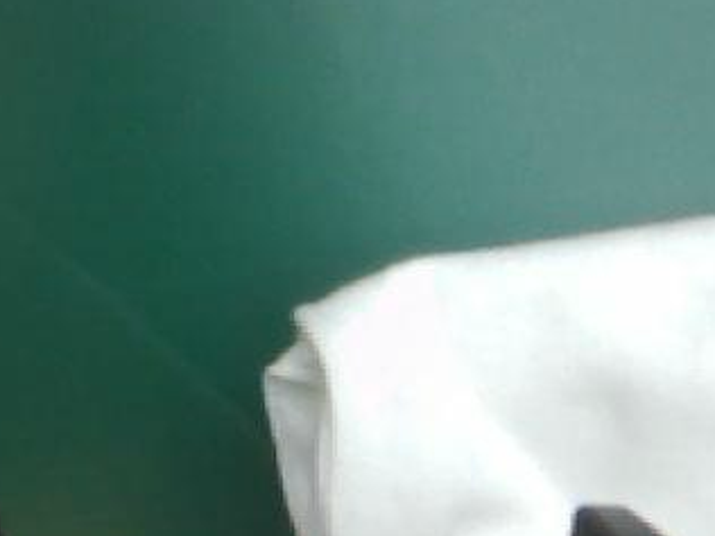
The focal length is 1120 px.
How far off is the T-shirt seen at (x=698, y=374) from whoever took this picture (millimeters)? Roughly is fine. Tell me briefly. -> The depth is 167 mm.
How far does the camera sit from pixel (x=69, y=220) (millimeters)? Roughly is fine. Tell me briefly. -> Estimated at 186 mm.
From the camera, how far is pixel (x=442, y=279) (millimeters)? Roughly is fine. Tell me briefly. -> Close to 168 mm.
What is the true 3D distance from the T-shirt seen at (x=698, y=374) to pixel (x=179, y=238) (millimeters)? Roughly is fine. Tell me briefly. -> I get 83 mm.
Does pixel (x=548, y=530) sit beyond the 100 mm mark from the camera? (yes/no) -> Yes
